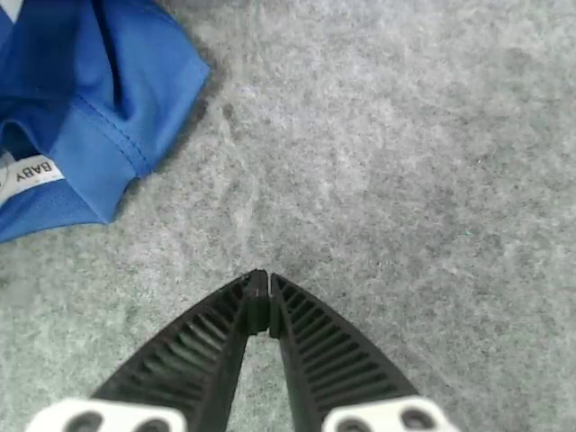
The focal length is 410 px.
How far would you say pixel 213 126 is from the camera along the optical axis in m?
0.18

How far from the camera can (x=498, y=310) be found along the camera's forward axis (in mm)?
159

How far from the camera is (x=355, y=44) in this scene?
179mm

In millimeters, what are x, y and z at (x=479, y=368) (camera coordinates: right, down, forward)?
(74, 60, 156)

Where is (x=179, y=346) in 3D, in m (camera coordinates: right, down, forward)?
(-0.024, 0.031, 0.095)

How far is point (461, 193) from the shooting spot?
16.7 cm

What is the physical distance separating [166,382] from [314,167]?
0.360 feet

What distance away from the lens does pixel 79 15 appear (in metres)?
0.17

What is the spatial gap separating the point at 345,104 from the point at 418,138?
34mm

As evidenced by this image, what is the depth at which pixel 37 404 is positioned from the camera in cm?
16.1

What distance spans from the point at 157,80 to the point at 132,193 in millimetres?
49

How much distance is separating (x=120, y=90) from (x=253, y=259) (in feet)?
0.30

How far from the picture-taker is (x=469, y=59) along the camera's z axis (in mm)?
176

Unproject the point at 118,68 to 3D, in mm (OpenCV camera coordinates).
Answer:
(-70, -61, 174)

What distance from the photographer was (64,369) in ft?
0.54

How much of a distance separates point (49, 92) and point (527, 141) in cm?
19.9

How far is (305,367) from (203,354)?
23 mm

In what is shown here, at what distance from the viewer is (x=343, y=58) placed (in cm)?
17.9
